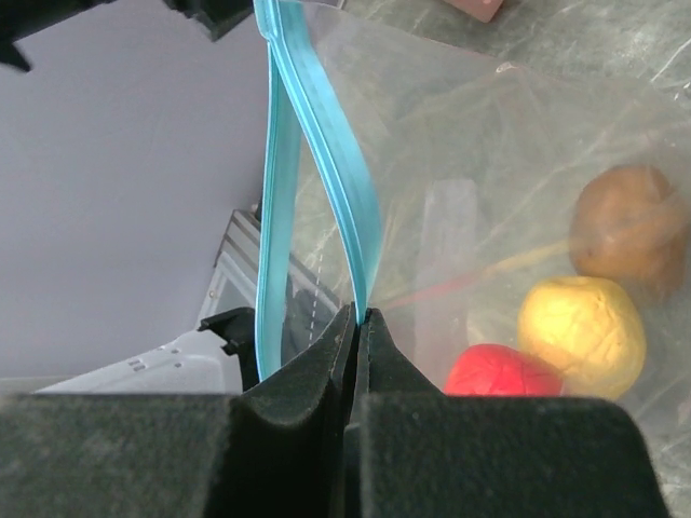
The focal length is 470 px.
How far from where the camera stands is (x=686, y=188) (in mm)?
293

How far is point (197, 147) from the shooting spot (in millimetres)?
615

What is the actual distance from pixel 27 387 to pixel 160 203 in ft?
0.975

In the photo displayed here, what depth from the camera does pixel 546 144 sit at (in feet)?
1.191

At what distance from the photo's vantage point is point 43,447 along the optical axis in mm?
32

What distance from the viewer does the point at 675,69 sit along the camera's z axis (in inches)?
11.99

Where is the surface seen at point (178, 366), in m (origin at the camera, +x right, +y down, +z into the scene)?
(-0.127, 0.083, 0.369)

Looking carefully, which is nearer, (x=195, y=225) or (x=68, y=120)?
(x=68, y=120)

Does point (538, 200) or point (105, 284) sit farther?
point (105, 284)

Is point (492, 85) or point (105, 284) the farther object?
point (105, 284)

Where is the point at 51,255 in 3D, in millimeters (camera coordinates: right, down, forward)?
(-351, -5, 583)

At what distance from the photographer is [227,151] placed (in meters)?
0.640

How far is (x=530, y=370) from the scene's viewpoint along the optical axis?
0.252m

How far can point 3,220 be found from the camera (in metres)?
0.536

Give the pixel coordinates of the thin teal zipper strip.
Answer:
[328,161]

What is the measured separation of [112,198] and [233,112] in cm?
18.2

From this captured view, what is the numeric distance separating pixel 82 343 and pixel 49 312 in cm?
7.2

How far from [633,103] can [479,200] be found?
130 millimetres
